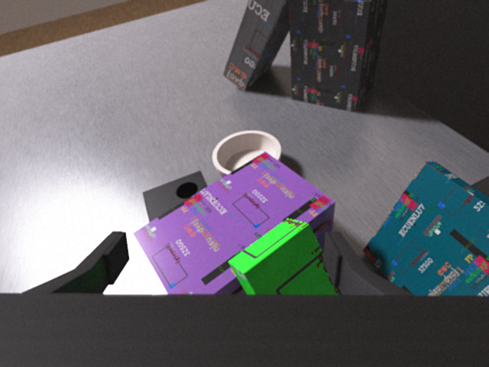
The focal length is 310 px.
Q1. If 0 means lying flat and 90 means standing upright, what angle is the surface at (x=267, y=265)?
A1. around 54°

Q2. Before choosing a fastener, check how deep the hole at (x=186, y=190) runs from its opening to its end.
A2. around 1.2 cm

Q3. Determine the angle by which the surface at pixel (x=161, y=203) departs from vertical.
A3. around 90°

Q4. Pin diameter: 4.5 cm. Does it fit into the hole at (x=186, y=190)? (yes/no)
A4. no

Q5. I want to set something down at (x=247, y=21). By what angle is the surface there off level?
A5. around 90°

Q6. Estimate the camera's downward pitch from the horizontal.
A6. around 46°

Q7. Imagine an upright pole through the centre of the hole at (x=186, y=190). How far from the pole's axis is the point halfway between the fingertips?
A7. around 14.2 cm

